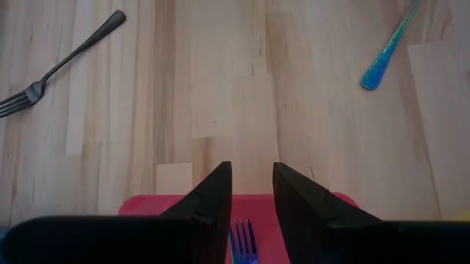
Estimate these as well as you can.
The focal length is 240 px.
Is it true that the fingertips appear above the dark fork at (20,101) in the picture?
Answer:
No
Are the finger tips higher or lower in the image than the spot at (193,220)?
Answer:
Higher
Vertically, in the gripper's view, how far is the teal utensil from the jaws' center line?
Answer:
1.0 in up
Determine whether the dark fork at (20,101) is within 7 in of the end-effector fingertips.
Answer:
No
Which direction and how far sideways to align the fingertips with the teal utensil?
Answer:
5.0 in right
